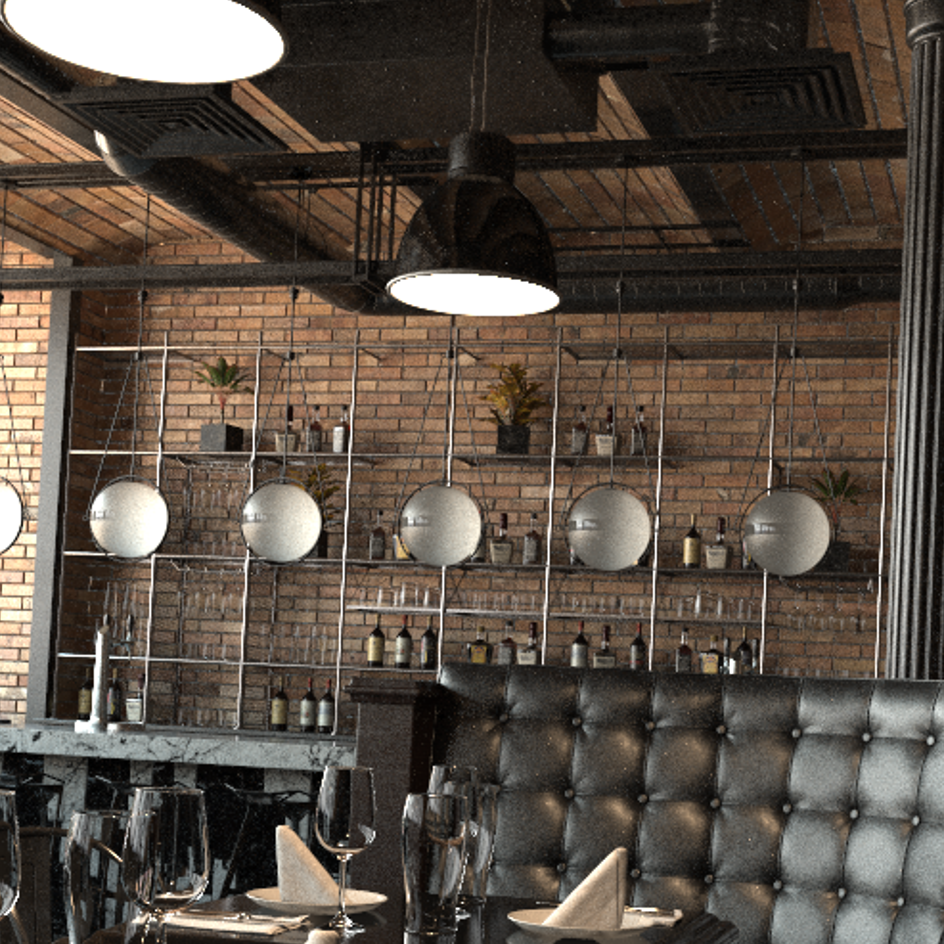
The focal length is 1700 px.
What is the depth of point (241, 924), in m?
2.559
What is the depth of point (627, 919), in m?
2.895
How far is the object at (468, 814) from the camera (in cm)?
282.6
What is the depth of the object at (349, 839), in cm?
258.7
